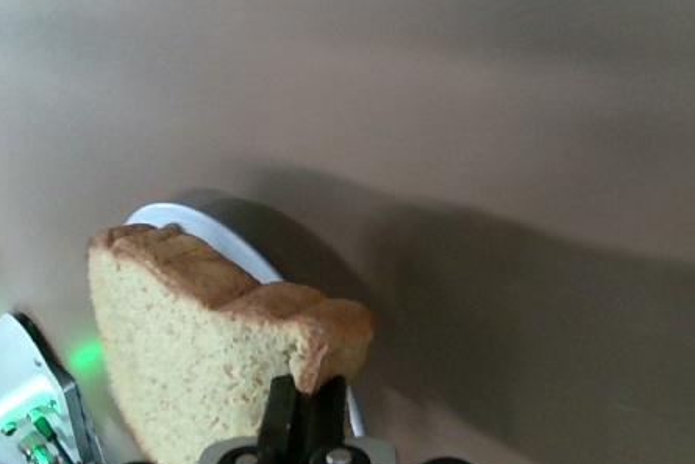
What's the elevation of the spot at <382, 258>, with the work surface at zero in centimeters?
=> 0.0
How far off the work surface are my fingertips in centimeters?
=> 11.4
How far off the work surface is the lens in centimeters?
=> 19.7
